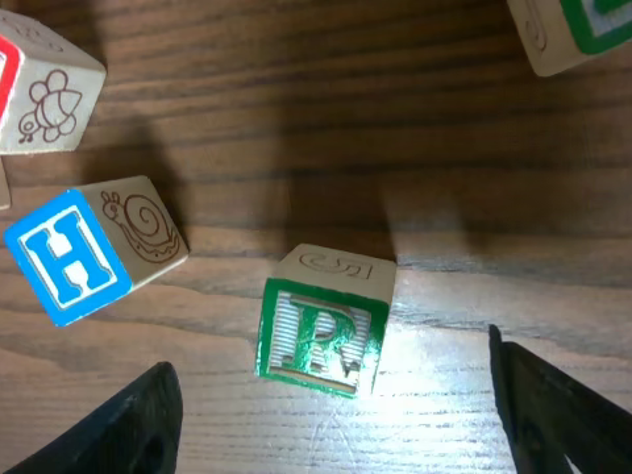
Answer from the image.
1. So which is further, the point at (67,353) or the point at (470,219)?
point at (67,353)
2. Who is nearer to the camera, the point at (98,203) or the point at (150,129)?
point at (98,203)
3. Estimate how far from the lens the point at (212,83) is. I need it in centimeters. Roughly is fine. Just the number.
12
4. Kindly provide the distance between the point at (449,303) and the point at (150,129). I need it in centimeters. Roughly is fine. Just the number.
10
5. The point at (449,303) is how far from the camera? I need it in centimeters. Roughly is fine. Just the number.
12
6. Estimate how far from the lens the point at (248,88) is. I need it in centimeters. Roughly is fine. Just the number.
12
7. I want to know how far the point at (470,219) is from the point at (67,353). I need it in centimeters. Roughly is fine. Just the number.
15
